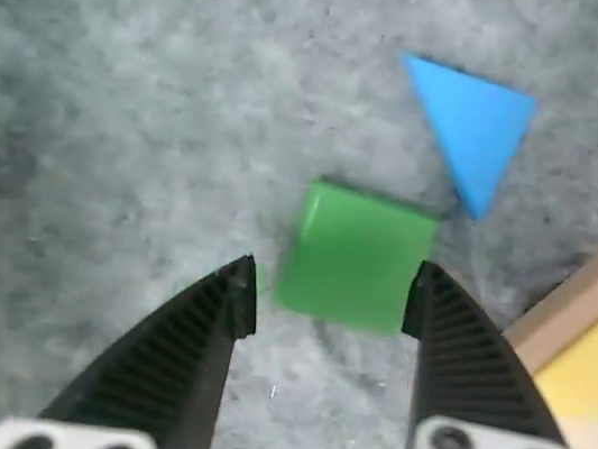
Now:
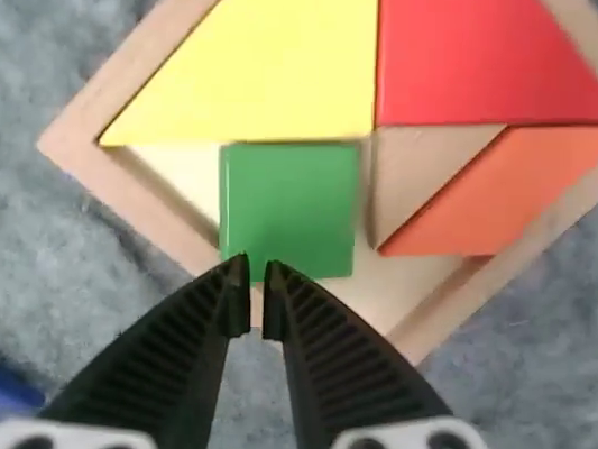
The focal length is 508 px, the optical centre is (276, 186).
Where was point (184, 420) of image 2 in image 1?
on the gripper
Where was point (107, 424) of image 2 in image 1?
on the gripper
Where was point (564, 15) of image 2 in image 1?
out of view
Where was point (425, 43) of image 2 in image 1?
out of view
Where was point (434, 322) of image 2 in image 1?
out of view
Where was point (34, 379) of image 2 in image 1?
out of view
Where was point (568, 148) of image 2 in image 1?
out of view
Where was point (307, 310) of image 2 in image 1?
on the gripper
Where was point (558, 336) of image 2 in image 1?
out of view
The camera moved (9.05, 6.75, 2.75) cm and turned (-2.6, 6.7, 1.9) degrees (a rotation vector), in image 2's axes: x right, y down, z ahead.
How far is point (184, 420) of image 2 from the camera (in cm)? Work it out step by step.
Match in image 1: it moves with the camera, so can't triangulate
Depth ≈ 8.1 cm
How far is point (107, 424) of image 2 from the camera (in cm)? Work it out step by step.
Match in image 1: it moves with the camera, so can't triangulate
Depth ≈ 7.7 cm
